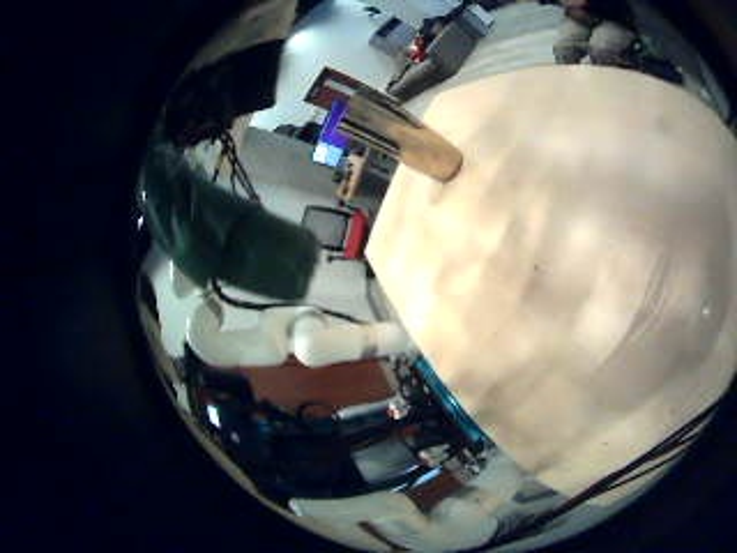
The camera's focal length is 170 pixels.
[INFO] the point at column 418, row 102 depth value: 2.527 m
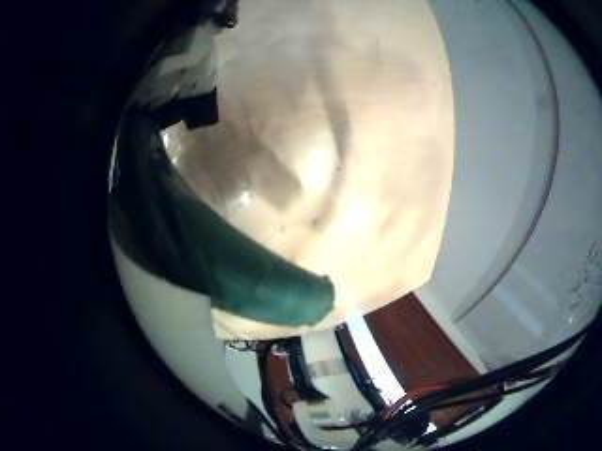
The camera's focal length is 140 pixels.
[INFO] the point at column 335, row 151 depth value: 0.124 m
